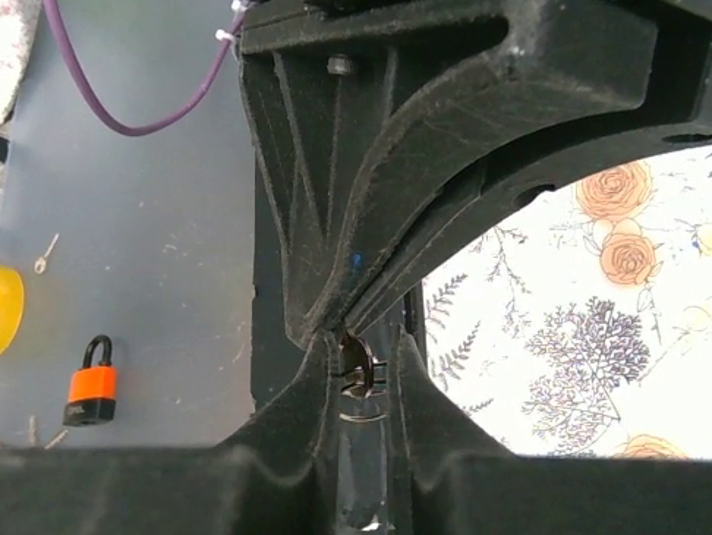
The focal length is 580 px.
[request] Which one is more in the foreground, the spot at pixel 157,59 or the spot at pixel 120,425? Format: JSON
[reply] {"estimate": "spot at pixel 120,425"}
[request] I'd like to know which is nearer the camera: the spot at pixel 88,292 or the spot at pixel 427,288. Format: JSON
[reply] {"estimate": "spot at pixel 427,288"}
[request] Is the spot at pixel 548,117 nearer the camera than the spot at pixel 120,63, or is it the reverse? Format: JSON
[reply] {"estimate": "spot at pixel 548,117"}
